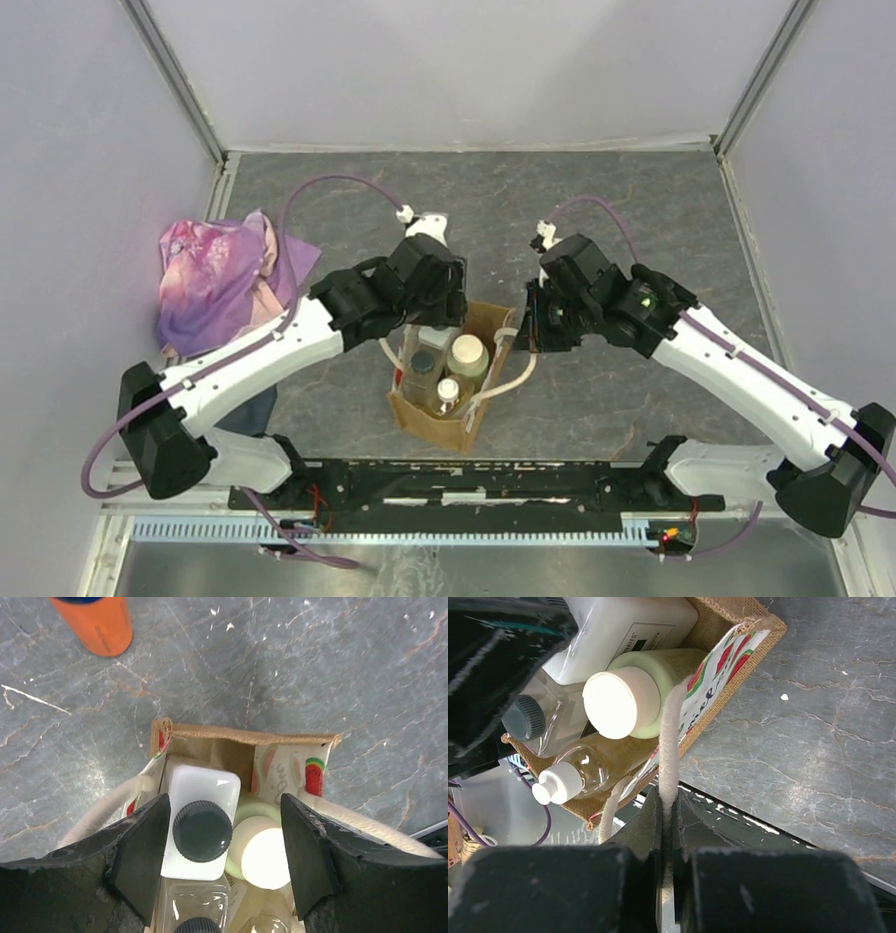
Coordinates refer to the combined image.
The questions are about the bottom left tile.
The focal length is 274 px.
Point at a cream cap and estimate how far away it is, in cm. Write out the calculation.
Location: (260, 858)
Edges: (257, 816), (257, 886)
Span in pixels = 886 − 816 = 70 px
Physical span ≈ 5.1 cm
Distance = focal length × physical span ÷ span in pixels = 274 × 5.1 ÷ 70 = 20.0 cm
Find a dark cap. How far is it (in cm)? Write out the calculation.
Location: (201, 831)
Edges: (196, 800), (208, 862)
Span in pixels = √((208 − 196)² + (862 − 800)²) = 63 px
Physical span ≈ 3.7 cm
Distance = focal length × physical span ÷ span in pixels = 274 × 3.7 ÷ 63 = 16.1 cm
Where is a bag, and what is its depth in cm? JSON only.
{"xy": [245, 734], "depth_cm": 20.5}
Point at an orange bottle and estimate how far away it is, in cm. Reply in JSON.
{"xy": [94, 623], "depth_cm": 21.3}
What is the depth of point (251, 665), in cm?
34.1
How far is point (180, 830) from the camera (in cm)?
15.6
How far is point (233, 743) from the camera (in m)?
0.341
